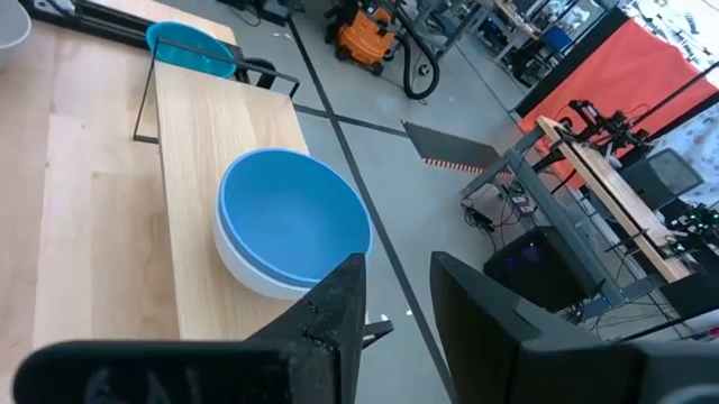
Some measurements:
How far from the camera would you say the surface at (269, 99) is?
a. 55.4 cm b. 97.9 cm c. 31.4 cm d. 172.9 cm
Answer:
a.
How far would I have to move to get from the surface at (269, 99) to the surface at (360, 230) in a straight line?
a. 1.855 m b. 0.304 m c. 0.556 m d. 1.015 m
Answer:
b.
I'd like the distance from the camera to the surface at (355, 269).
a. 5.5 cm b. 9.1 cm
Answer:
b.
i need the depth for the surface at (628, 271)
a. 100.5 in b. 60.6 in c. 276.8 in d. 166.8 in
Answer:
a.
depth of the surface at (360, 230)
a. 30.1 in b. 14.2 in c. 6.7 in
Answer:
b.
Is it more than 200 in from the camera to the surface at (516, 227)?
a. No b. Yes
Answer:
a.
